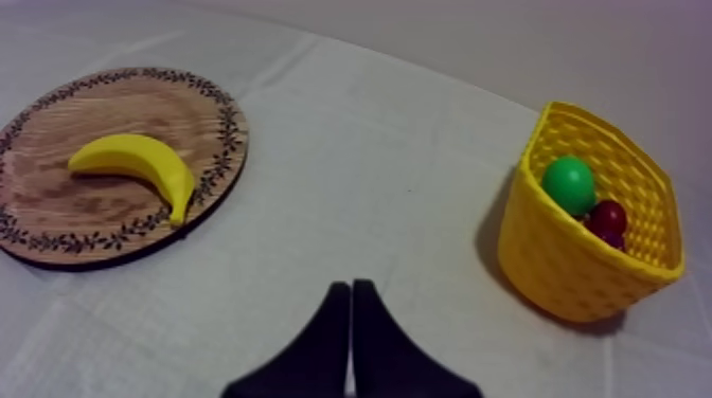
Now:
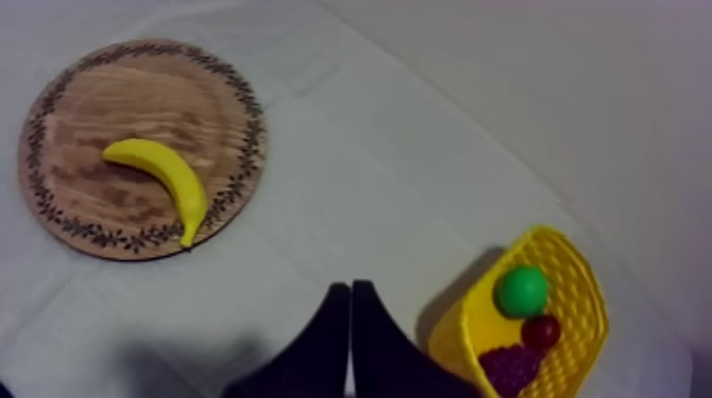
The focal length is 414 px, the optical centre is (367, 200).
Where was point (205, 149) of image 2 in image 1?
[180, 142]
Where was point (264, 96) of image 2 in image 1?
[231, 90]
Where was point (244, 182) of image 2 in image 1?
[230, 157]
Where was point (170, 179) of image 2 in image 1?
[146, 160]
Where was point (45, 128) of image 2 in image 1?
[3, 164]
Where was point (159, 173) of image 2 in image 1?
[133, 161]
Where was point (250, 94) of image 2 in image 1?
[216, 89]
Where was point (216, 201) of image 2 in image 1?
[204, 179]
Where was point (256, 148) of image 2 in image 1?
[235, 127]
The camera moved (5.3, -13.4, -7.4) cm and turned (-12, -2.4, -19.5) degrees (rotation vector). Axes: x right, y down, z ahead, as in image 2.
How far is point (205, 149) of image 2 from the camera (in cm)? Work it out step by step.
In image 1: (180, 142)
Lens distortion: too large to triangulate
Estimated depth ≈ 43.3 cm
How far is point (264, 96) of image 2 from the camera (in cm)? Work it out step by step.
In image 1: (231, 90)
Lens distortion: too large to triangulate
Estimated depth ≈ 49.6 cm
